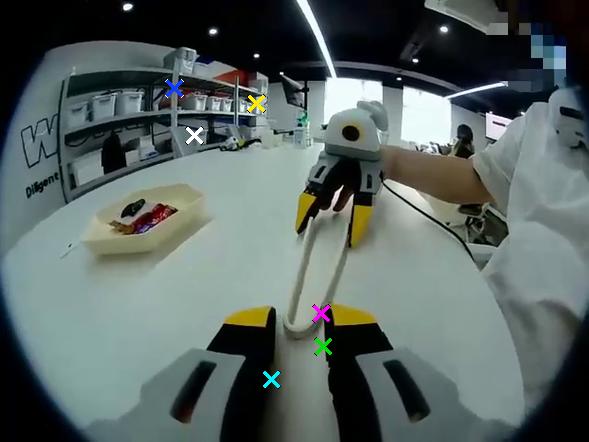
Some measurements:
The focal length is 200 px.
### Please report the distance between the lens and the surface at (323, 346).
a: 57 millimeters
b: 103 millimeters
b

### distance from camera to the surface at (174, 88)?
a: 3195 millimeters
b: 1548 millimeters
b

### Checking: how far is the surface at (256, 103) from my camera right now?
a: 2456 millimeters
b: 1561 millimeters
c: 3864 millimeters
c

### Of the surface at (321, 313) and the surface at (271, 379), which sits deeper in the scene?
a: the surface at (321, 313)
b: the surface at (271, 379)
a

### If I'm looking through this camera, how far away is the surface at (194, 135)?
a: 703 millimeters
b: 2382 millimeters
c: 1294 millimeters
b

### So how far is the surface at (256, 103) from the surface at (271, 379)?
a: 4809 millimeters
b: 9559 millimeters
a

